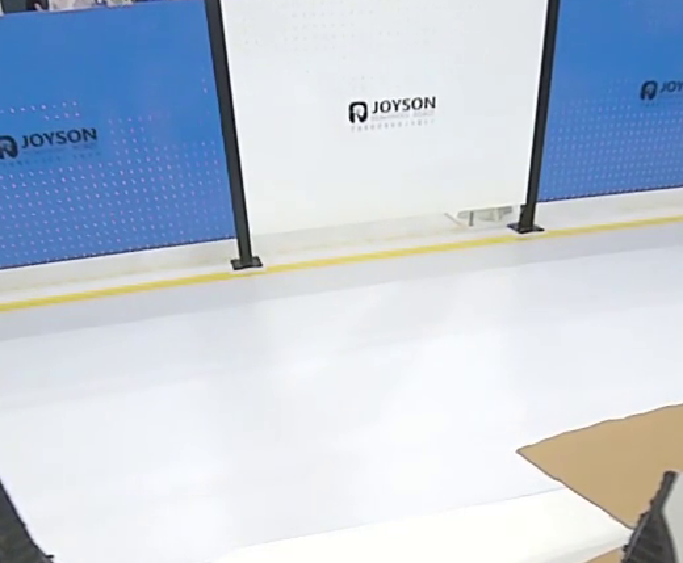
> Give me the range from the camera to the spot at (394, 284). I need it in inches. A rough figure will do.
109in
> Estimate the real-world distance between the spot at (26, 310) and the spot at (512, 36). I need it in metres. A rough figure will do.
2.34m
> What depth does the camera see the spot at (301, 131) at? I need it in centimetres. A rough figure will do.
285cm
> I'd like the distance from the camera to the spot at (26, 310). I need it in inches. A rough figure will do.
103in
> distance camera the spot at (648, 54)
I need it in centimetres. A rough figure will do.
317cm
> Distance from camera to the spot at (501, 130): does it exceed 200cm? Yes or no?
yes
